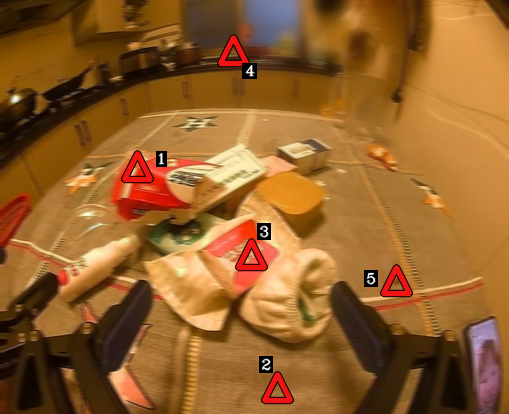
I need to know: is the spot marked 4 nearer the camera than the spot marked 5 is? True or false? False
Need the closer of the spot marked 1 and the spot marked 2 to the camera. spot marked 2
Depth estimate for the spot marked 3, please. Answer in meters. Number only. 0.162
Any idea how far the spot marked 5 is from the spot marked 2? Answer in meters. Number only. 0.147
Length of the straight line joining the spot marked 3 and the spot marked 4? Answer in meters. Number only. 2.065
